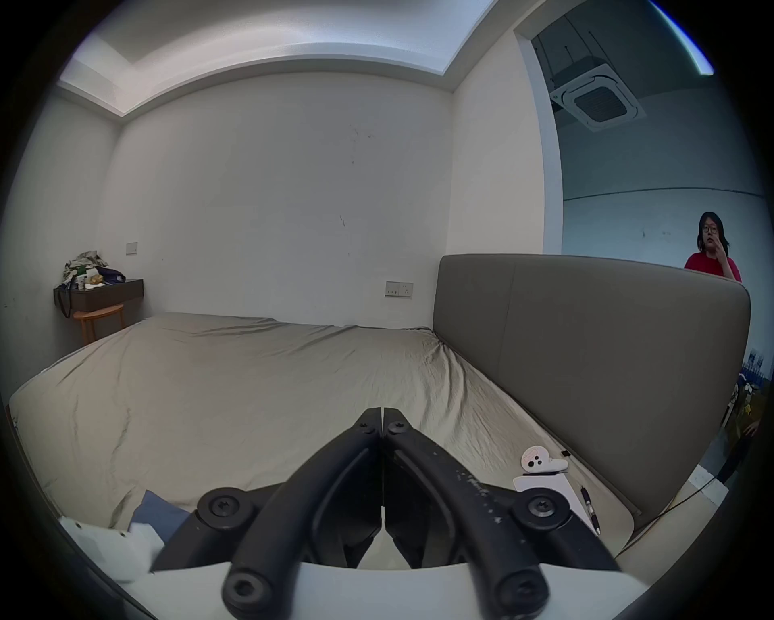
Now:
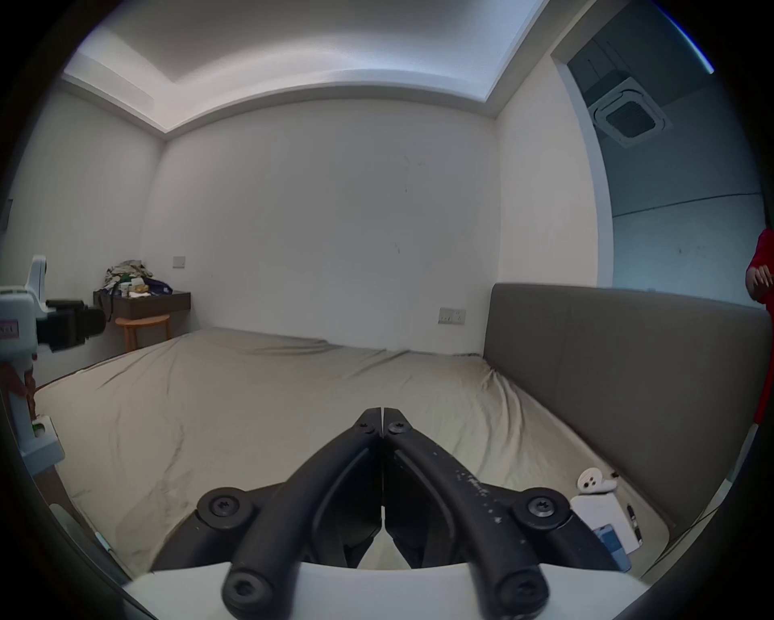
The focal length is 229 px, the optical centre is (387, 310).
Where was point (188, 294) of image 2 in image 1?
[140, 281]
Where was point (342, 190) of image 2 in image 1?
[289, 165]
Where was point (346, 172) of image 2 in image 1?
[293, 148]
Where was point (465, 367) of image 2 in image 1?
[412, 341]
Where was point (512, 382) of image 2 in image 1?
[458, 355]
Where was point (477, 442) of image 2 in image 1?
[413, 415]
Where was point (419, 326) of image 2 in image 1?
[366, 300]
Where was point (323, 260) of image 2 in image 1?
[268, 236]
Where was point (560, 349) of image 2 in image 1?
[504, 320]
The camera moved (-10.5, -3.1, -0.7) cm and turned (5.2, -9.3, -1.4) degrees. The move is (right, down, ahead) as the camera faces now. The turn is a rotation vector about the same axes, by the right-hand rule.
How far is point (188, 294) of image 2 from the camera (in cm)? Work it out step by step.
Match in image 1: (140, 281)
Lens distortion: too large to triangulate
Estimated depth ≈ 137.4 cm
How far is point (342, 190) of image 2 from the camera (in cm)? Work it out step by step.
Match in image 1: (289, 165)
Lens distortion: too large to triangulate
Estimated depth ≈ 134.6 cm
